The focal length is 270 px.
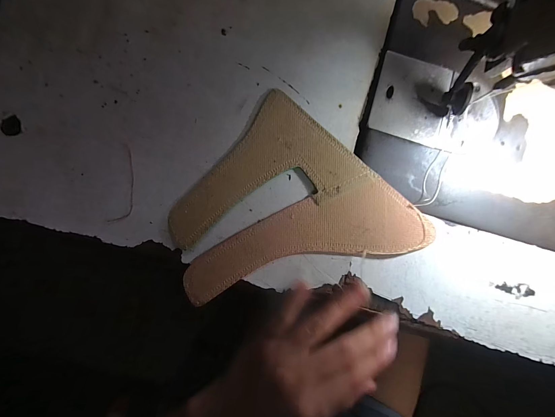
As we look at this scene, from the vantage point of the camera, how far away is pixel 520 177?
212 mm

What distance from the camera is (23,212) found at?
18.9 centimetres

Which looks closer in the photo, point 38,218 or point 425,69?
point 38,218

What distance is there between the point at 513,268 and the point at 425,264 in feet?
0.229

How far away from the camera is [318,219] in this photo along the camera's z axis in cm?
19.6

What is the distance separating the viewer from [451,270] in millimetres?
201

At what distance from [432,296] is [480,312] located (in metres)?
0.039

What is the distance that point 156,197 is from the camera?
0.193 meters

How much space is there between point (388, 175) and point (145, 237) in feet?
0.605

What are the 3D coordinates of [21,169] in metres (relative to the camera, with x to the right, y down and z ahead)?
(-0.182, -0.028, 0.190)

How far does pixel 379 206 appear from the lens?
0.646 feet

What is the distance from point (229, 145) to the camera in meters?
0.199

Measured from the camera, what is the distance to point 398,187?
0.669 feet

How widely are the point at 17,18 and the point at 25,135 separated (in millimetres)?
89

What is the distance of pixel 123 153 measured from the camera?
19.4 centimetres

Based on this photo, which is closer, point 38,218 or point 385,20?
point 38,218

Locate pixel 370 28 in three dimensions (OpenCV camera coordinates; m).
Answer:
(0.073, -0.141, 0.210)

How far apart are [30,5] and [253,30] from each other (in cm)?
16.7

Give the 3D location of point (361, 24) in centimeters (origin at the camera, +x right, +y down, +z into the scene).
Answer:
(6.6, -14.4, 21.0)

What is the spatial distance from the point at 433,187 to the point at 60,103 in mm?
282
